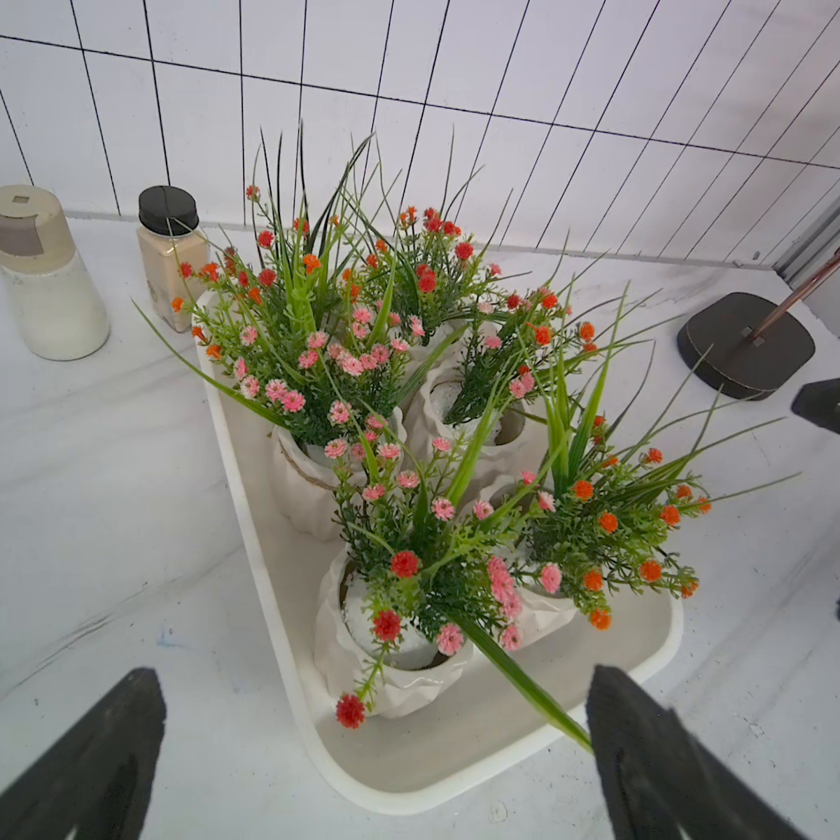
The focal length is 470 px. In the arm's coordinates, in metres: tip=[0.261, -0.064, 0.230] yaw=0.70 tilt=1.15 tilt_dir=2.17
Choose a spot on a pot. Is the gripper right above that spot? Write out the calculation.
Pot: at (405, 689)
Going straight down, the gripper lands at: (284, 771)
Offset right in the picture ≈ 0.050 m
Offset up in the picture ≈ 0.027 m
Picture right, in the arm's axes = (cos(yaw), sin(yaw)) = (cos(0.70), sin(0.70)) = (0.765, 0.644)
Picture up, in the arm's axes = (-sin(yaw), cos(yaw)) = (-0.644, 0.765)
Move = offset right · picture right + offset up · picture up = 0.050 · (0.765, 0.644) + 0.027 · (-0.644, 0.765) = (0.021, 0.053) m
Goal = tip + move = (0.261, -0.064) + (0.021, 0.053) = (0.282, -0.011) m
Length of the move = √(0.021² + 0.053²) = 0.057 m
Lined up (within 0.02 m)? 0.057 ≥ 0.02, so no
